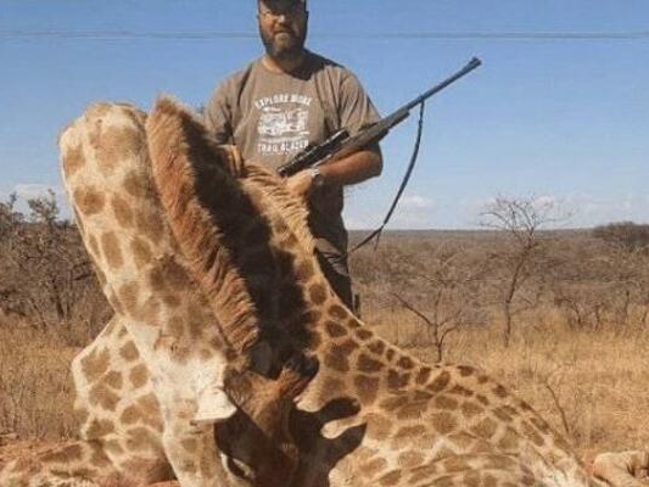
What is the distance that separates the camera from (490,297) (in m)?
25.9

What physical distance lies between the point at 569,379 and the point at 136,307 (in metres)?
7.99

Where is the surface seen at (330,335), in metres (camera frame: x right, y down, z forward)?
(0.02, 0.35, 3.97)

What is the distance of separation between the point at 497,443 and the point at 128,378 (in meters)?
1.47

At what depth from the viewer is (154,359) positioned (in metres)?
3.44

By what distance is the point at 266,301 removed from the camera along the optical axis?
13.1ft

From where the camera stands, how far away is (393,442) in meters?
3.65

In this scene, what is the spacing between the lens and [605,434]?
821 centimetres

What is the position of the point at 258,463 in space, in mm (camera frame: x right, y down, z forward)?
(-215, 719, 3428)

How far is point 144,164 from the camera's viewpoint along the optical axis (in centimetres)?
354

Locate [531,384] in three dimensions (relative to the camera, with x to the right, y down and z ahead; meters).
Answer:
(2.05, 1.39, 10.39)

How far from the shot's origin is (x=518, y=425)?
3729 millimetres

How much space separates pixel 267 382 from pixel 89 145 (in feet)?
3.28

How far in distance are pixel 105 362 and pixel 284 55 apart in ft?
6.57

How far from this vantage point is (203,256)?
11.6 ft

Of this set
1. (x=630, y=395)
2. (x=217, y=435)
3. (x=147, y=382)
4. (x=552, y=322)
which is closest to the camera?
(x=217, y=435)

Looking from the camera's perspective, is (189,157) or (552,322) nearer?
(189,157)

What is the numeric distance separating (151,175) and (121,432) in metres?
1.18

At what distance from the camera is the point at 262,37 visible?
17.8 feet

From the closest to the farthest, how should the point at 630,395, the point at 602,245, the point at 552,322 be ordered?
1. the point at 630,395
2. the point at 552,322
3. the point at 602,245

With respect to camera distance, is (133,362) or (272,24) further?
(272,24)

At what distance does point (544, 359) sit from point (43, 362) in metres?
5.68
